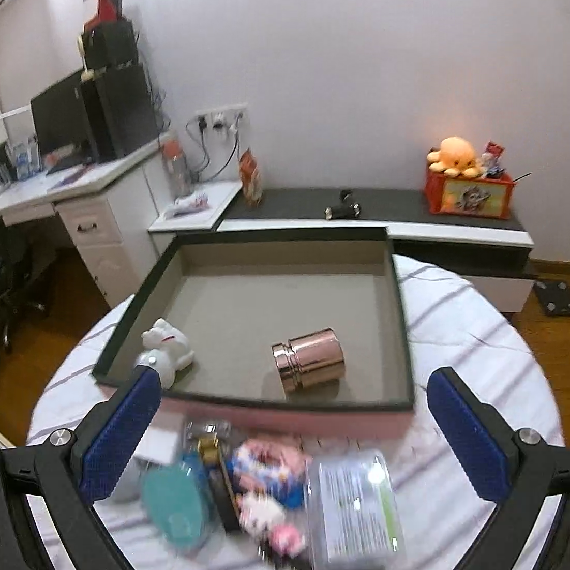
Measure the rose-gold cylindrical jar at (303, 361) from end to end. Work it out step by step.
Actual span ~ 5.5 cm
Edge pixels: (278, 369), (342, 350)
Apparent span = sqrt((342 - 278)**2 + (369 - 350)**2) = 67 px
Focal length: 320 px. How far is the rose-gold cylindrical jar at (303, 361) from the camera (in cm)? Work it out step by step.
Distance from the camera = focal length * actual span / apparent span = 320 * 5.5 / 67 = 26.3 cm
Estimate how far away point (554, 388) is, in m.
0.844
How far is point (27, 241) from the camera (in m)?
1.451
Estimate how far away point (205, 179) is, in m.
1.403
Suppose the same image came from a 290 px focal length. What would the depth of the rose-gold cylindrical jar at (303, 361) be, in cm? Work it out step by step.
Distance from the camera = focal length * actual span / apparent span = 290 * 5.5 / 67 = 23.8 cm
